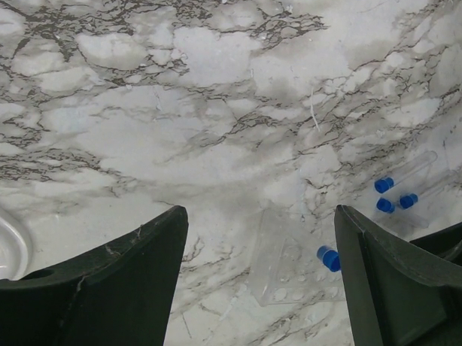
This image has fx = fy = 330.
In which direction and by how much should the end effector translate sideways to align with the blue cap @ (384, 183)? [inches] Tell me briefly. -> 4.6 in to the right or so.
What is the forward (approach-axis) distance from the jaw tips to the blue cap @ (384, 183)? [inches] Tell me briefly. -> 4.8 in more.
